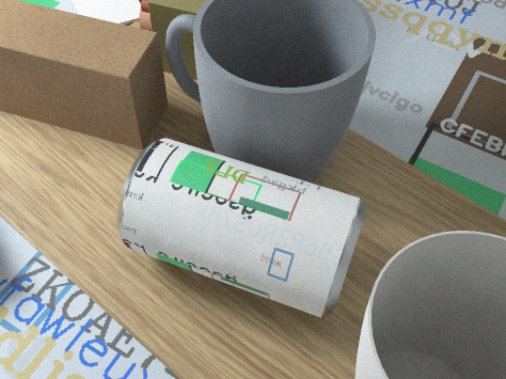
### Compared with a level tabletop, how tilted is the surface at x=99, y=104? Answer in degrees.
Roughly 90 deg

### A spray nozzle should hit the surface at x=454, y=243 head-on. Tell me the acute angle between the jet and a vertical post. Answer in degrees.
Roughly 87 deg

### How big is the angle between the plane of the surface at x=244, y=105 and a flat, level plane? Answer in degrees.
Roughly 89 deg

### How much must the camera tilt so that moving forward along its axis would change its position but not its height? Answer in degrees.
Roughly 54 deg

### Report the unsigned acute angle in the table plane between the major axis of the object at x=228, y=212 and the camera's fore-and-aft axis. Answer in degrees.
Roughly 72 deg

